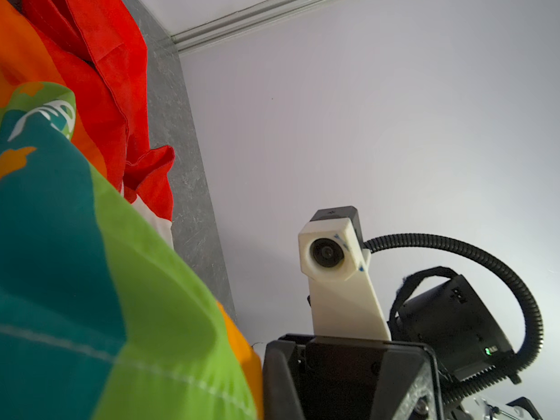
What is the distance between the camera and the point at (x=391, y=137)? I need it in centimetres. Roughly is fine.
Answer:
71 centimetres
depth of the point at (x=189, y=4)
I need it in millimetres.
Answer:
608 millimetres
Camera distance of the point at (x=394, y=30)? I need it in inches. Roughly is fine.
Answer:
27 inches
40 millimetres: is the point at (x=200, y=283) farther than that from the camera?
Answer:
Yes
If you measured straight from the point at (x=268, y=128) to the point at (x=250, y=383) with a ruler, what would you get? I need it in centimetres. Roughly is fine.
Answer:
67 centimetres
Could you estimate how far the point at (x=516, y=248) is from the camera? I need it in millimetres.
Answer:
713 millimetres
